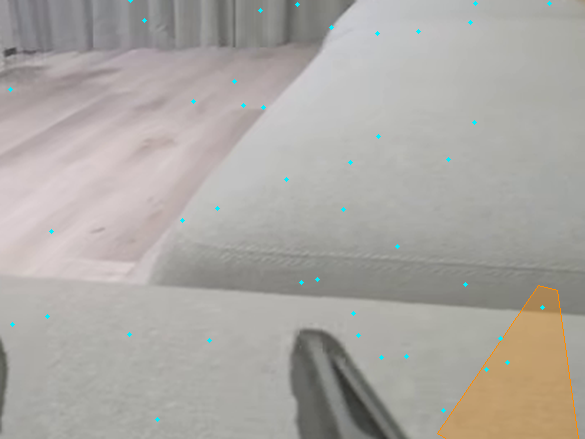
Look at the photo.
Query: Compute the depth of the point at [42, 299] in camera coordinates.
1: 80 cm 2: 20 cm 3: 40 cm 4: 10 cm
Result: 3
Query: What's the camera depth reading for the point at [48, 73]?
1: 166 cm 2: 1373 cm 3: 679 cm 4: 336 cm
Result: 4
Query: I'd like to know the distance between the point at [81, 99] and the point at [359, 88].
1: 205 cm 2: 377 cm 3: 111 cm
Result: 1
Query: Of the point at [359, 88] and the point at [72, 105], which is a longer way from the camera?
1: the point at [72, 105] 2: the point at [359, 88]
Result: 1
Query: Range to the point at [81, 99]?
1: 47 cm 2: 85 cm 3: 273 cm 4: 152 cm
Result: 3
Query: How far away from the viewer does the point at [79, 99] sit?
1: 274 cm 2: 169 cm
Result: 1
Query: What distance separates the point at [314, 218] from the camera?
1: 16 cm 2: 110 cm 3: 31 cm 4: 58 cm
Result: 4
